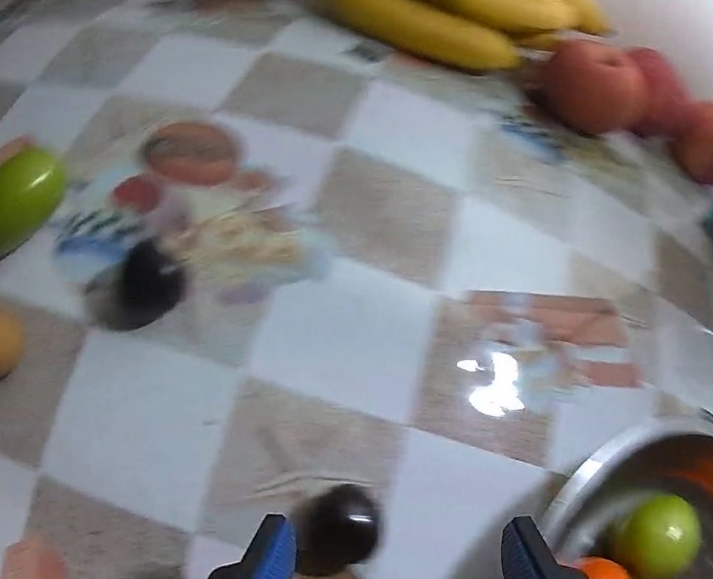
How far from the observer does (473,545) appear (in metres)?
0.16

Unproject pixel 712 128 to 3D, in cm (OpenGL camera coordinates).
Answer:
(28.7, 15.9, -29.2)

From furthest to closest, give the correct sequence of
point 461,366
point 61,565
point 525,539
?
point 461,366
point 61,565
point 525,539

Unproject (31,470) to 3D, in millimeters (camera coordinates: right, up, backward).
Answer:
(-126, -59, -135)

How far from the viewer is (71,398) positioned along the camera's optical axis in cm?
15.2

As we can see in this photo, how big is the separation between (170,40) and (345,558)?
30.0cm

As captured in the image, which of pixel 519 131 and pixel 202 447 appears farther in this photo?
pixel 519 131

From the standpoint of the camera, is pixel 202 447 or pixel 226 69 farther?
pixel 226 69

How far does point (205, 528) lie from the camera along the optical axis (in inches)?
5.59

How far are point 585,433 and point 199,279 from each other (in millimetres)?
186

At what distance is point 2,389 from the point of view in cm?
14.6

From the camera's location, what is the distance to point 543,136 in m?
0.28

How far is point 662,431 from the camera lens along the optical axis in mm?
164

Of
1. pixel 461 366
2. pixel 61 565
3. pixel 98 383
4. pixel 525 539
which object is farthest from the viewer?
pixel 461 366

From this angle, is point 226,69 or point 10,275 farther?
point 226,69

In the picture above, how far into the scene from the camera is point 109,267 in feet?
0.59

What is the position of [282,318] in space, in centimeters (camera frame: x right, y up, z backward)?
(-2.9, -1.1, -18.5)

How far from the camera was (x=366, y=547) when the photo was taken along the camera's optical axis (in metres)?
0.14

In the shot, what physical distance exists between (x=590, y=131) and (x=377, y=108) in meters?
0.16

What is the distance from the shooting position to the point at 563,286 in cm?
22.5

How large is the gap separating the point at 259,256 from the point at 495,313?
0.355 ft

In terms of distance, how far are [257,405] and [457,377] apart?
83mm

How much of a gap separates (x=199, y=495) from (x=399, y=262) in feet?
0.42
